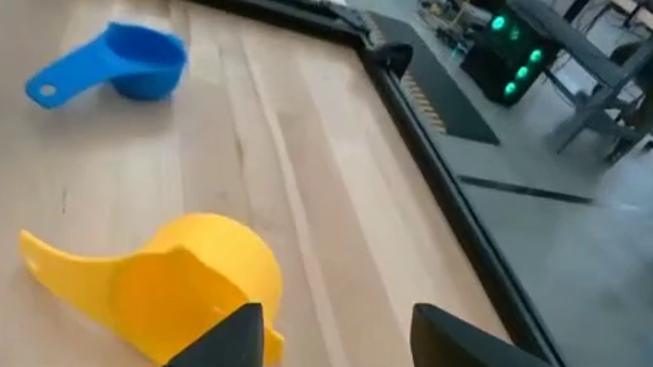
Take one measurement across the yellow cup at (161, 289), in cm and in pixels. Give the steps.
Physical span ≈ 12.1 cm
Edge pixels: (48, 289), (282, 289)
Span in pixels = 282 - 48 = 234 px
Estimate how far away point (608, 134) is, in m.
3.566
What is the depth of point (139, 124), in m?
0.371
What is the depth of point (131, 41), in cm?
39.3
